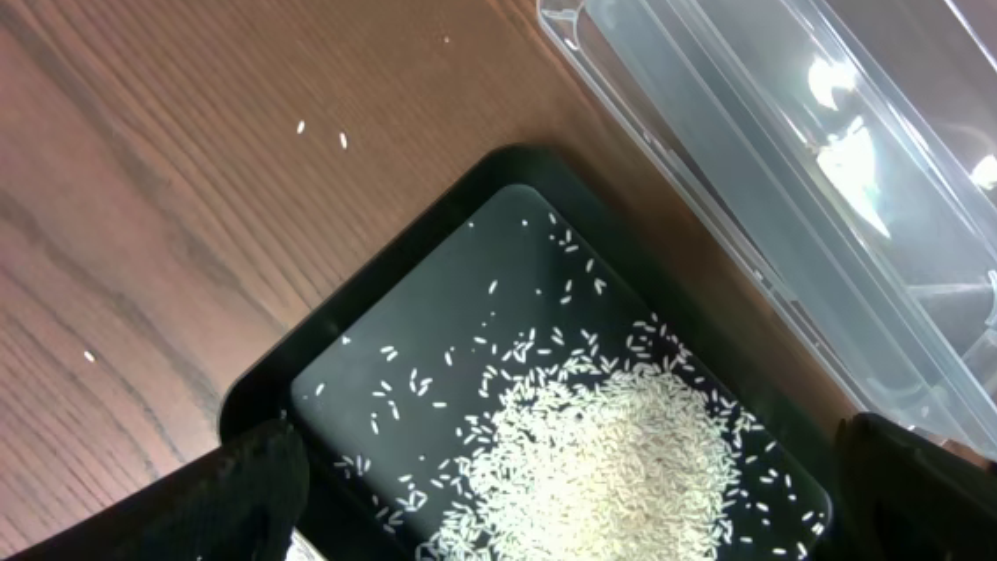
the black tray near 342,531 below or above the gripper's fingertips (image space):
Below.
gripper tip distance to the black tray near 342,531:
9 inches.
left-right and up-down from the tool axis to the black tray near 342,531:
Left by 4 inches; down by 6 inches.
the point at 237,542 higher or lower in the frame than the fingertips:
Lower.
